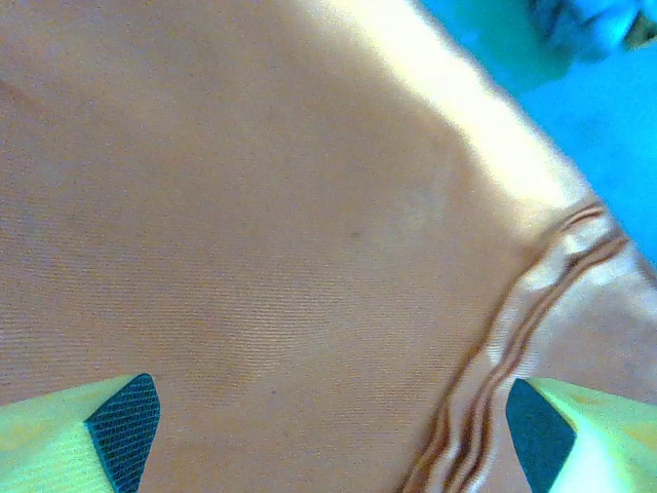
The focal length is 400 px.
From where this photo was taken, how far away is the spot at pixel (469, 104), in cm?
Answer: 19.6
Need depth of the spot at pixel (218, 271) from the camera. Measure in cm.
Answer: 15.5
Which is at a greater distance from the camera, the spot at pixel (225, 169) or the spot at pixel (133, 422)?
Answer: spot at pixel (225, 169)
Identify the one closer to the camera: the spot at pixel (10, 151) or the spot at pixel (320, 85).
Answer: spot at pixel (10, 151)
